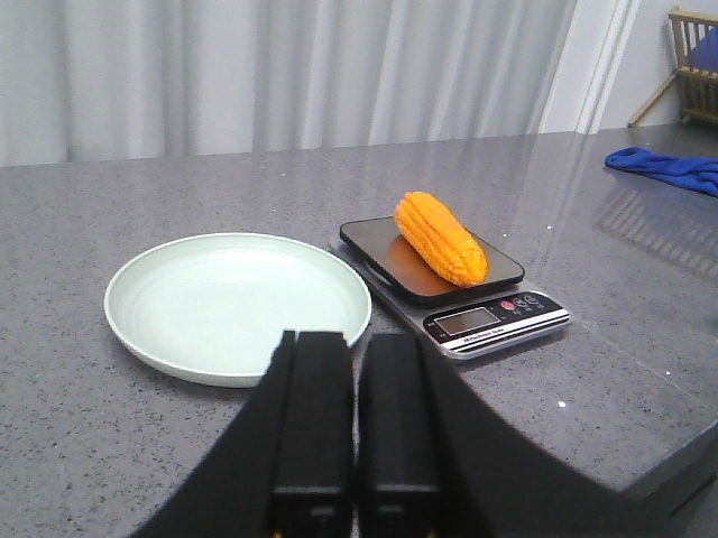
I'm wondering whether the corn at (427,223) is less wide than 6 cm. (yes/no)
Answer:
Yes.
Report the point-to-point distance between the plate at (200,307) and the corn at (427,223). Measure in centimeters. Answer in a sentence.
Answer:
The segment joining the plate at (200,307) and the corn at (427,223) has a length of 20.7 cm.
